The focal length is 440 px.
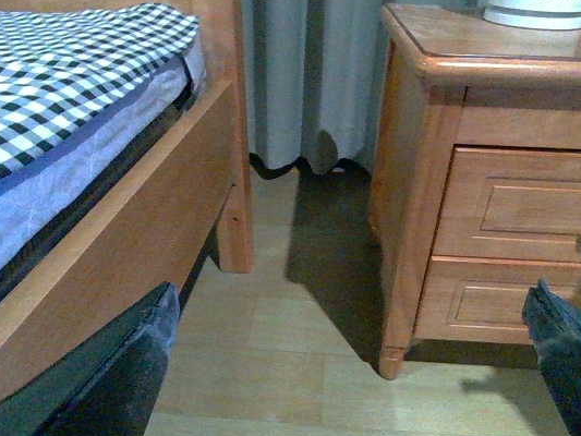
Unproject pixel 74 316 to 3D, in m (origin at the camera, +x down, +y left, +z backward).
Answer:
(0.066, 0.143, -0.296)

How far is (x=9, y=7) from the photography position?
62.4cm

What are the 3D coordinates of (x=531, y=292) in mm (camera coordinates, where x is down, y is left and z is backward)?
(17, -55, -97)

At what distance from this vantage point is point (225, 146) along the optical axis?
617mm

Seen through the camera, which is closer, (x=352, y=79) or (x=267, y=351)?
(x=267, y=351)

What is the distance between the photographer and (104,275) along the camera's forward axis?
33.1 centimetres

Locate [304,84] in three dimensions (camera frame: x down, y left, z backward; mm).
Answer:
(-311, -34, -1006)

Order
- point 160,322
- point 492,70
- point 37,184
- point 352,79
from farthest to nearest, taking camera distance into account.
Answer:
1. point 352,79
2. point 492,70
3. point 37,184
4. point 160,322

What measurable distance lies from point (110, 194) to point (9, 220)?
0.340 ft

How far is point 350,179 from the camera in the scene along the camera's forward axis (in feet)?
3.929

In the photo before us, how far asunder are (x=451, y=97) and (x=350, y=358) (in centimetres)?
44.3

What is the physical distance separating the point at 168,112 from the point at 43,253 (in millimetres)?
254

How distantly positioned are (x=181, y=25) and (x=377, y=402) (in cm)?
56.4

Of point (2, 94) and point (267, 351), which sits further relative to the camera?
point (267, 351)

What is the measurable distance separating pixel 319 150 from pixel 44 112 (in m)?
0.819

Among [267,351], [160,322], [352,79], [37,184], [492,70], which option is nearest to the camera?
[160,322]

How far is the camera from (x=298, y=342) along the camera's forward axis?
2.325 feet

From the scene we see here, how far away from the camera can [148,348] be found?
0.287 ft

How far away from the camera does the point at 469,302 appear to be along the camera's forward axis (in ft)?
1.775

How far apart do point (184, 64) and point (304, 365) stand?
18.21 inches

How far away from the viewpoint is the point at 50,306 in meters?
0.266

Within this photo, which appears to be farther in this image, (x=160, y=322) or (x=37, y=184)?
(x=37, y=184)

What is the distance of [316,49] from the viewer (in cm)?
95.1
